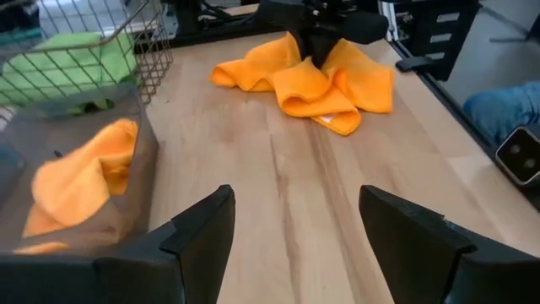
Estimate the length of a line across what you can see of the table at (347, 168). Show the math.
True size ≈ 38.4 cm
Edges: (157, 168), (496, 168)
Size in the image = 496 − 157 = 339 px
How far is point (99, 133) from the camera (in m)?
0.300
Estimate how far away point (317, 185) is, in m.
0.296
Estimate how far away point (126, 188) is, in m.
0.248
